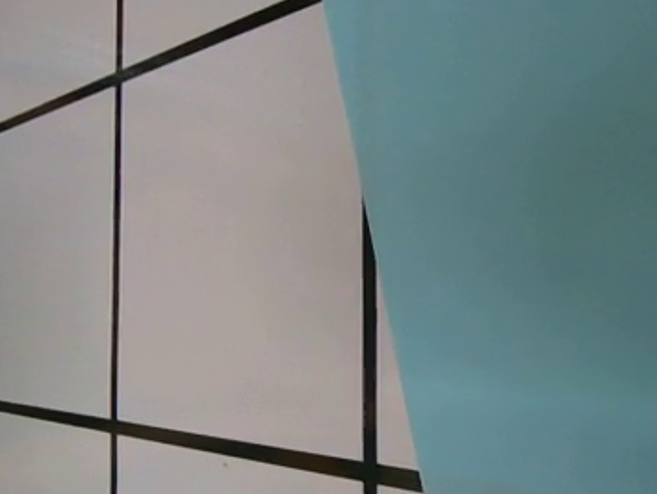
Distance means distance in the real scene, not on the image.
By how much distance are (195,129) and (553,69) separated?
101mm

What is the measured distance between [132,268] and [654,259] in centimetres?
14.7

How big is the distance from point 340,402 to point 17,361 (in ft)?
0.513

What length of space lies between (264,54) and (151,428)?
10.0cm

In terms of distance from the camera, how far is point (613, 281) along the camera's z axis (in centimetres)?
10.7

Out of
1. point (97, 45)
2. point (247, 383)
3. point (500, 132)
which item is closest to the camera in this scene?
point (500, 132)

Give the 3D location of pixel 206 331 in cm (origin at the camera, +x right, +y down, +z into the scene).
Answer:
(-2.9, 2.1, 18.3)

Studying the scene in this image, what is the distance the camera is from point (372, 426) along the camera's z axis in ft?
0.463

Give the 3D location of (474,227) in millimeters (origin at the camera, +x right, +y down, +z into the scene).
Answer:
(26, -3, 127)

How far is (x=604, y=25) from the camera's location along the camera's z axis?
0.111 meters

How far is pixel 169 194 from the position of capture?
0.649ft

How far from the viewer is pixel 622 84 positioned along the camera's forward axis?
0.108m

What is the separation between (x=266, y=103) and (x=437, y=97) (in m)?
0.050

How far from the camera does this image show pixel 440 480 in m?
0.128

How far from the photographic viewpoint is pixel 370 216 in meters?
0.145

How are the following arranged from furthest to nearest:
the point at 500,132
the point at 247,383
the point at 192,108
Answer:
the point at 192,108, the point at 247,383, the point at 500,132

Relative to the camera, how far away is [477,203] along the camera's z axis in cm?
12.6

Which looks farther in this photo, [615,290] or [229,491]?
[229,491]

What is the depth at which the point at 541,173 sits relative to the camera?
0.386 feet

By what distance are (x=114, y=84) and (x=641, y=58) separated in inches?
6.29

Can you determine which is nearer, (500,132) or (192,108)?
(500,132)

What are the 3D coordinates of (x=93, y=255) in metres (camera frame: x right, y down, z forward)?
(-0.068, 0.003, 0.226)

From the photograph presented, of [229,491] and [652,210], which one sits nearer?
[652,210]
